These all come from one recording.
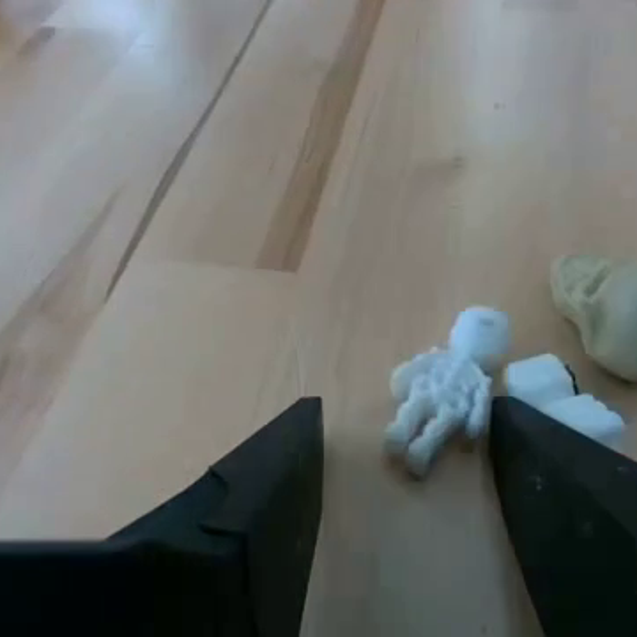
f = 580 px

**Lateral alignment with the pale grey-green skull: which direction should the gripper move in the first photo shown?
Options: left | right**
right

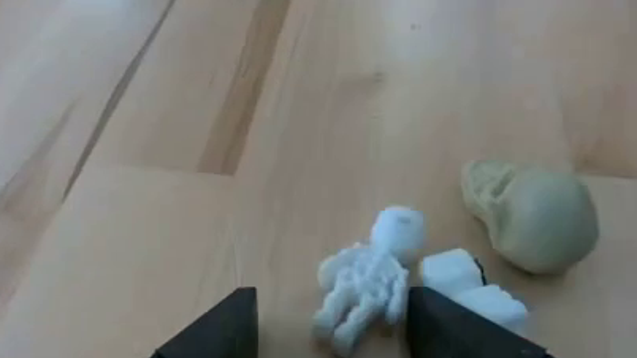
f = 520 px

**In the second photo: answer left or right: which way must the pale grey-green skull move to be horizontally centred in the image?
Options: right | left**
left

